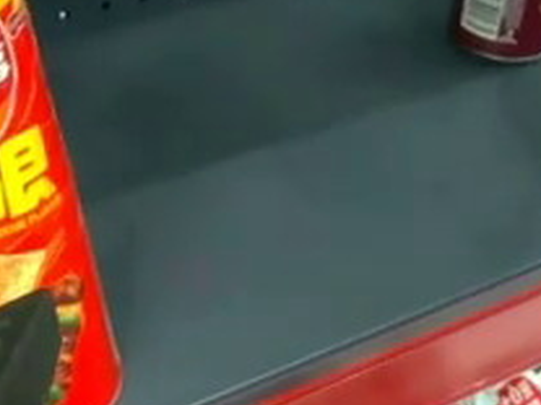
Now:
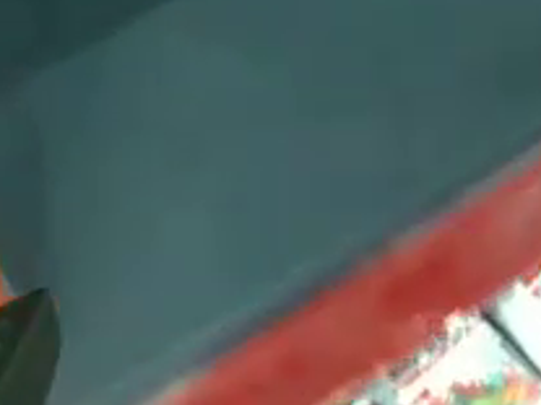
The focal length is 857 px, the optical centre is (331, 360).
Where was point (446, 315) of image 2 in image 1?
out of view
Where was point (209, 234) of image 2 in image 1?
[256, 316]
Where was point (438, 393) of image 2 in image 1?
out of view
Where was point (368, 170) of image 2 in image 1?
[380, 288]
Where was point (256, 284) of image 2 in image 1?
[287, 354]
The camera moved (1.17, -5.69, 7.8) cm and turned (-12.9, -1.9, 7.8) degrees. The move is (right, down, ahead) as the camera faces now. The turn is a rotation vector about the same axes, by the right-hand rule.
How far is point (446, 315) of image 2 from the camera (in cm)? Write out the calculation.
In image 1: out of view, so can't triangulate
Depth by eye ≈ 30.5 cm
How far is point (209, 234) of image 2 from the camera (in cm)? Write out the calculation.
In image 1: (256, 316)
Lens distortion: small
With the camera's turn undone = (256, 316) rotated by (12.9, 1.9, -7.8) degrees = (263, 127)
Shift in y = 127 − 234 = -107 px
Pixels from centre = 127 − 360 = -233 px
Depth = (focal length × move down − pixels from centre × move ahead) / shift = (857 × (-5.69) − (-233) × 7.8) / (-107) = (-4876.33 − (-1817.4)) / (-107) = -3058.93 / (-107) = 28.6 cm
